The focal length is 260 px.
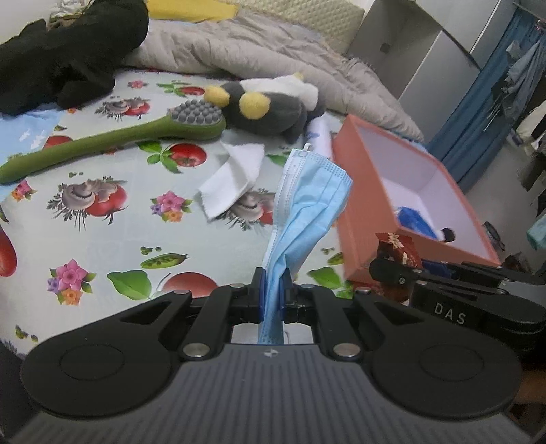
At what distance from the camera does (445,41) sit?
1.32m

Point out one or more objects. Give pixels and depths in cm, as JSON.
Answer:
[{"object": "green long-handled brush", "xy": [112, 140], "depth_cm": 35.4}, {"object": "box", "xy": [362, 219], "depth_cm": 36.4}, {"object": "white cloth", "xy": [235, 178], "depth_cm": 39.6}, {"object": "blue face mask", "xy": [307, 208], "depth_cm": 18.5}]

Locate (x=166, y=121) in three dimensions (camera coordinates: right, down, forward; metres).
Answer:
(-0.189, -0.167, 0.410)

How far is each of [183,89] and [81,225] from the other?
44.8 cm

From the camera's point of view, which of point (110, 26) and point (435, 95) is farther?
point (435, 95)

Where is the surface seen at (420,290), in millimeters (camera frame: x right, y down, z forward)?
(88, 46, 128)

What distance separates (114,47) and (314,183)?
0.59m

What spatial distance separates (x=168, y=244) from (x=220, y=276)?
0.250ft

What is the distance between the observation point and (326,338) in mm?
64

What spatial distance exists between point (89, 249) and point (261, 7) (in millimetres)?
1976

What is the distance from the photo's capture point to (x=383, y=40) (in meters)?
1.75

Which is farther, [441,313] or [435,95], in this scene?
[435,95]

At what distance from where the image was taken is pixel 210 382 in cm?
4.7

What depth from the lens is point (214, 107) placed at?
0.46m

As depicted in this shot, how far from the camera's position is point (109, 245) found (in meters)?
0.26

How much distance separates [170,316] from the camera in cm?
7.4

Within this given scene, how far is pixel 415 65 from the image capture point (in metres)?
1.58

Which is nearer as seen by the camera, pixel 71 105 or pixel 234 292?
pixel 234 292
